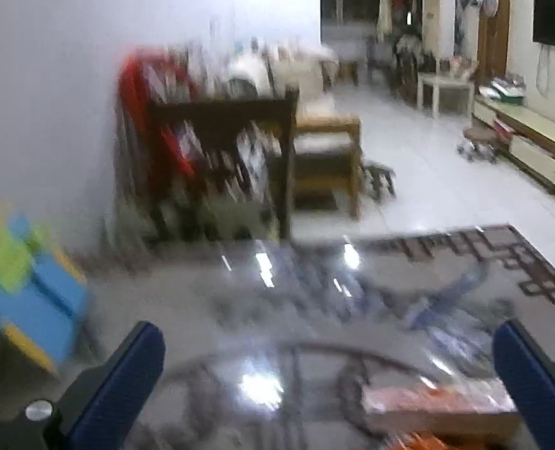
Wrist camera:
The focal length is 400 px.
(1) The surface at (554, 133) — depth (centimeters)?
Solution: 247.8 centimeters
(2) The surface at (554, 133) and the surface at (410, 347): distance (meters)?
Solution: 2.939 meters
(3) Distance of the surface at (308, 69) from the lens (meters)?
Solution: 3.376 meters
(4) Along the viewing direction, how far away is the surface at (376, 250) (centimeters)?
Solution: 63.4 centimeters
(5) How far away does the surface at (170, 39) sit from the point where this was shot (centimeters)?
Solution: 151.0 centimeters
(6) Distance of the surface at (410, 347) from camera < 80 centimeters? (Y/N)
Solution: Y
